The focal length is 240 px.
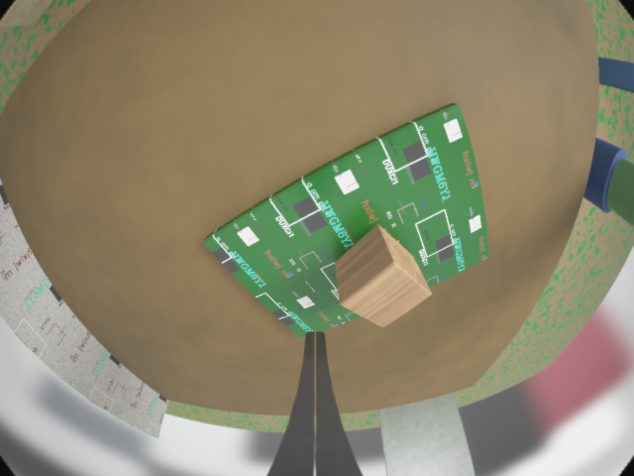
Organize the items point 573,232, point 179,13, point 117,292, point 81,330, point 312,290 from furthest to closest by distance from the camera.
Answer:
point 573,232
point 81,330
point 117,292
point 312,290
point 179,13

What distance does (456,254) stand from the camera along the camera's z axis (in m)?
0.177

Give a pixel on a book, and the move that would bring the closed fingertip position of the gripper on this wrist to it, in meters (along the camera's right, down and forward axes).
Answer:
(346, 203), offset (0.020, -0.068, 0.046)

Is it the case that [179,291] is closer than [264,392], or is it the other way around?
[179,291]

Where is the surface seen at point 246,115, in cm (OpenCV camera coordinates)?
(-4.4, -7.5, 13.0)

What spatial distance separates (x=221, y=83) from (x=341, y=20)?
0.082 meters

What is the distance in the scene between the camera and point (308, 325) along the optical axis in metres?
0.221

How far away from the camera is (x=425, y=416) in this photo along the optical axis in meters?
1.557

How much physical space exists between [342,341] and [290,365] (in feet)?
0.290

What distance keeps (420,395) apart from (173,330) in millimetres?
471

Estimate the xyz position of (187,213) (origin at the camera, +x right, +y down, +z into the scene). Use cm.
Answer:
(-10.0, -1.9, 16.5)

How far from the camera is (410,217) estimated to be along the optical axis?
15.8cm

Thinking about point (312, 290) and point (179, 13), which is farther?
point (312, 290)

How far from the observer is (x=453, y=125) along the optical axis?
12.2cm

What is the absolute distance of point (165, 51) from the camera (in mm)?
99

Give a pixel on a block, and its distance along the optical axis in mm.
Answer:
(379, 279), 130 mm

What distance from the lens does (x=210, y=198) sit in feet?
0.523

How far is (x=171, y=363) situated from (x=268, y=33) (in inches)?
17.52

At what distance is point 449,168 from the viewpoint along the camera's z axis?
0.452 feet
